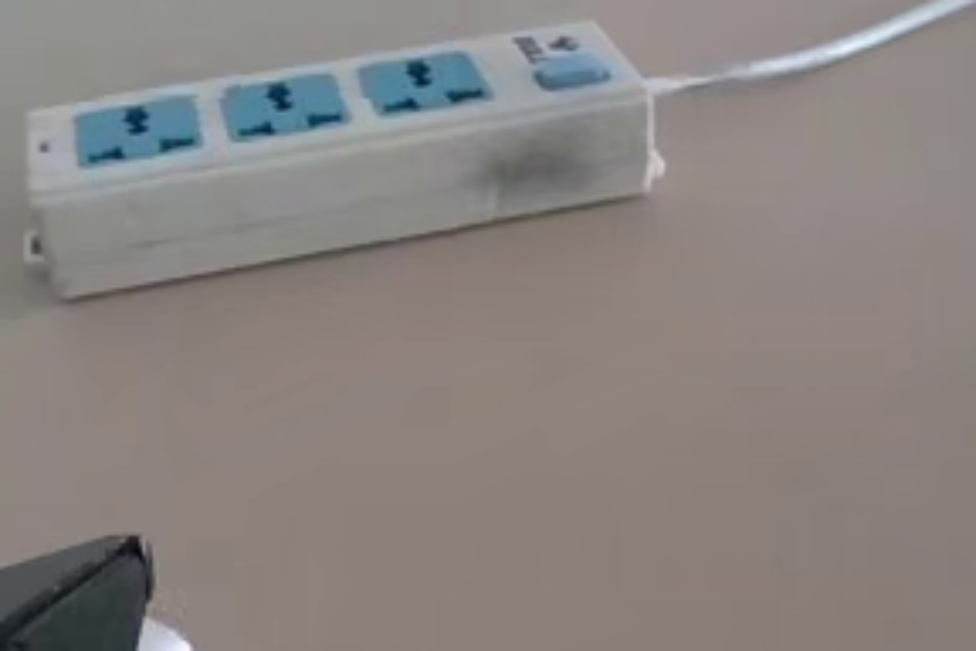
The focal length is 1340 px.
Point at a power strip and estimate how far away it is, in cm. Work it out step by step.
Pixel: (181, 181)
Edges: (31, 208), (652, 96)
Span in the image = sqrt((652 - 31)^2 + (208 - 96)^2) = 631 px
True span: about 17.0 cm
Depth = focal length * true span / span in the image = 1340 * 17.0 / 631 = 36.1 cm
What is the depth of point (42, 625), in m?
0.081
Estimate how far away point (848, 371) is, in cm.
33.0
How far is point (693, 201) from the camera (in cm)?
38.8
